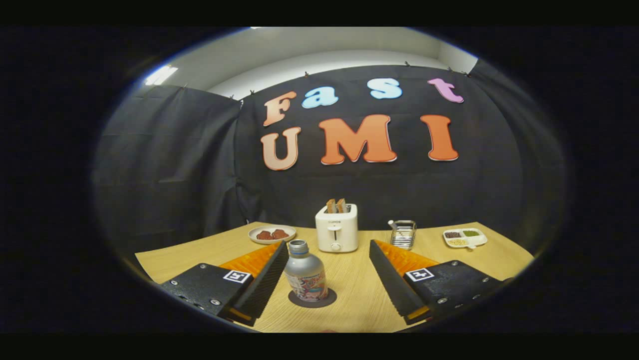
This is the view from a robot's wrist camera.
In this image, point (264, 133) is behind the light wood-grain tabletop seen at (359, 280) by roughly 59.3 centimeters.
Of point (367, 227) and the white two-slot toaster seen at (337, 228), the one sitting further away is point (367, 227).
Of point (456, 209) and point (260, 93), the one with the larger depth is point (260, 93).
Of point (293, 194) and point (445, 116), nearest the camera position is point (445, 116).
